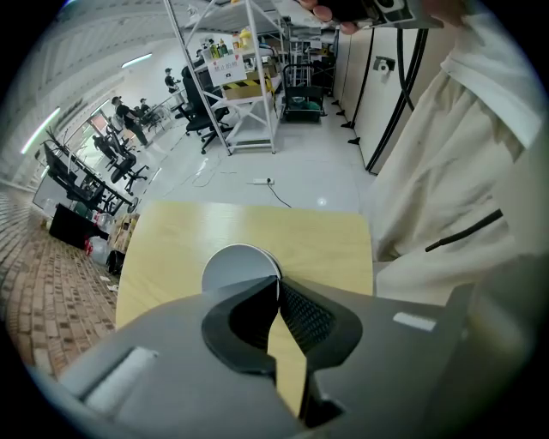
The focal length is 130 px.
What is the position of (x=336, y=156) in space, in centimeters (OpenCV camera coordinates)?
(67.4, -64.7, 129.1)

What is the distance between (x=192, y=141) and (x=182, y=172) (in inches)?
30.84

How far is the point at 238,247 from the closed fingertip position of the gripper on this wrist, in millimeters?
51

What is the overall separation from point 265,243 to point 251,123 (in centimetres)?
181.8

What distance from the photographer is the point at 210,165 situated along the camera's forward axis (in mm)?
1445

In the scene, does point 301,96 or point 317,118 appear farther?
point 317,118

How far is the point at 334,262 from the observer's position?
0.192m

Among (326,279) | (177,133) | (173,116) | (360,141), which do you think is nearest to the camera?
(326,279)

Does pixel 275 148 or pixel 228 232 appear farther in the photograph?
pixel 275 148

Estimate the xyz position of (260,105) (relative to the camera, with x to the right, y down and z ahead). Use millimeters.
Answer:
(-263, -1833, 1769)

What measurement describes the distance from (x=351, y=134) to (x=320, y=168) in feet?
2.993

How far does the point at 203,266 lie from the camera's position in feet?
0.698

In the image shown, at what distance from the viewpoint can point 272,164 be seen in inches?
51.99

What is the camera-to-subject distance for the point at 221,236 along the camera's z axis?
0.235 m

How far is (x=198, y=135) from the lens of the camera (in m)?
1.878

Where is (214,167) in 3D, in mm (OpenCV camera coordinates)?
(-744, -564, 1415)

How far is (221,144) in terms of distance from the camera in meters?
1.622

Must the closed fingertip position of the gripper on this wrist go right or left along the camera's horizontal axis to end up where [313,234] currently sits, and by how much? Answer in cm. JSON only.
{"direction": "right", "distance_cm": 5.7}

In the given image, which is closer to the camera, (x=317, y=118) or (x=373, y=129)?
(x=373, y=129)

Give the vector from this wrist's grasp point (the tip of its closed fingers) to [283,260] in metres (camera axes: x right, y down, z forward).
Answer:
(0.004, 0.022, 0.094)

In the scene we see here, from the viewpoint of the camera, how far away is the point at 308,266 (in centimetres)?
19.6

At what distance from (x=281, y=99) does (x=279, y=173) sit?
5.053 feet

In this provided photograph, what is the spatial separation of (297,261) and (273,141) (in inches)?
54.14

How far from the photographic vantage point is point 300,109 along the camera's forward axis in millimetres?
1516

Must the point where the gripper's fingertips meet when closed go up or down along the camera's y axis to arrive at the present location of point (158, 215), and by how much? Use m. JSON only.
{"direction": "up", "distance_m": 0.050}

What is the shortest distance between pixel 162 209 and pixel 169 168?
1.983 meters

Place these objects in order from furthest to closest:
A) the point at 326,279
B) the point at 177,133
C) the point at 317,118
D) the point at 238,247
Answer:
the point at 177,133
the point at 317,118
the point at 326,279
the point at 238,247
